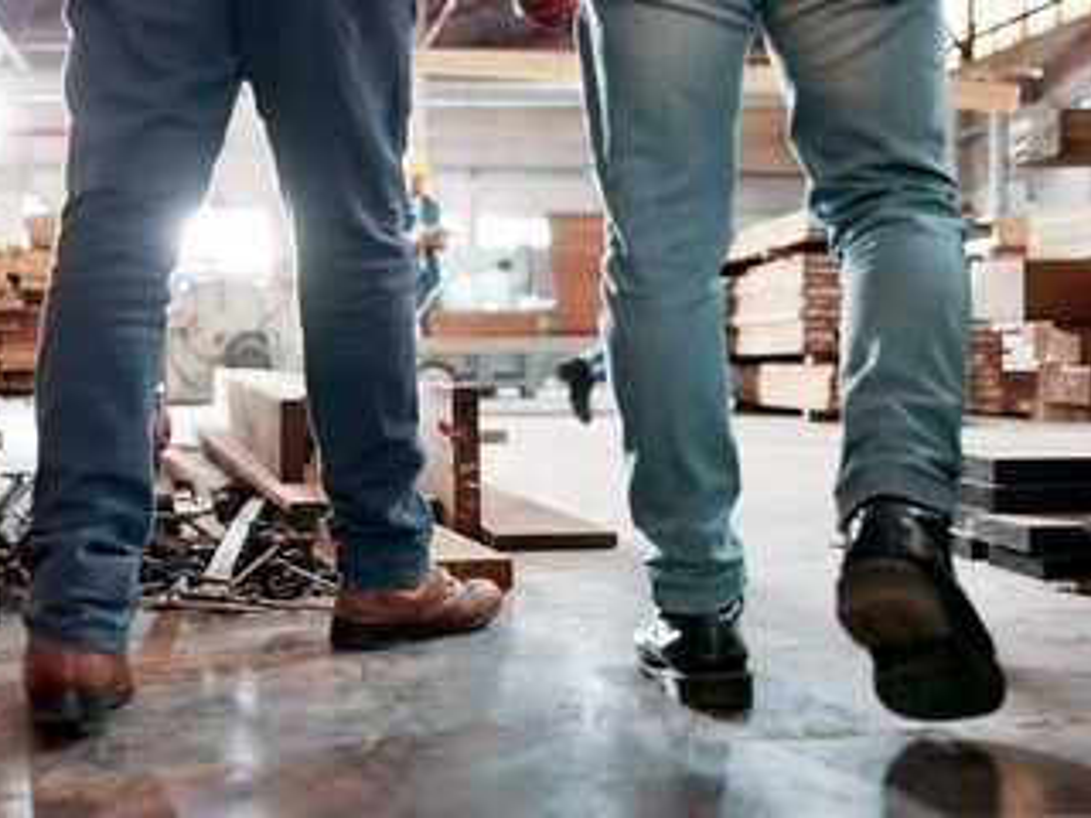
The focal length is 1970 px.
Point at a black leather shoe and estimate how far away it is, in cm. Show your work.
Position in the image: (915, 615)
Edges: (871, 502), (959, 717)
Apparent size = sqrt((959 - 871)**2 + (717 - 502)**2) = 232 px
Physical size ~ 28.9 cm
Distance = focal length * physical size / apparent size = 1970 * 28.9 / 232 = 245.4 cm
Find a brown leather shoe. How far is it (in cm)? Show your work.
Position in the image: (414, 611)
Edges: (332, 625), (502, 594)
Apparent size = sqrt((502 - 332)**2 + (625 - 594)**2) = 173 px
Physical size ~ 26.7 cm
Distance = focal length * physical size / apparent size = 1970 * 26.7 / 173 = 304.0 cm
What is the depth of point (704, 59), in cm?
267.0
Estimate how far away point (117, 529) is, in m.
2.751
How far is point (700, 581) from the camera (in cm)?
273.1
